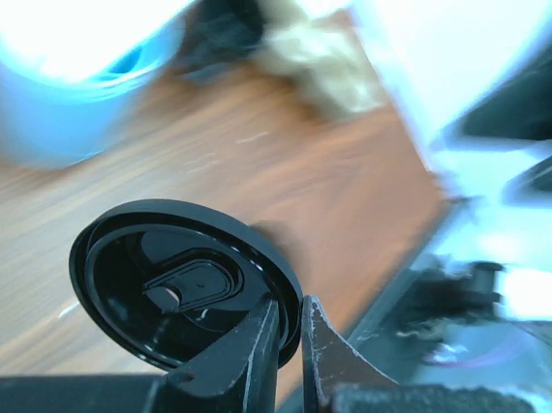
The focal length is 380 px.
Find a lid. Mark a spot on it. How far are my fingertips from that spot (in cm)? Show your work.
Where the fingertips would meet: pixel (290, 297), depth ~ 14.8 cm
Lid: pixel (168, 273), depth ~ 14.7 cm
Forward = object depth - fingertip depth = 14.7 - 14.8 = -0.1 cm
Right of the fingertips ~ -4.8 cm
Down from the fingertips ~ -1.0 cm
Total distance = sqrt(forward**2 + right**2 + down**2) = sqrt((-0.1)**2 + (-4.8)**2 + (-1.0)**2) = 4.9 cm
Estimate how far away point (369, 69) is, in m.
0.703
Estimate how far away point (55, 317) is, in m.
0.328
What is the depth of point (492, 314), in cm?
53.3
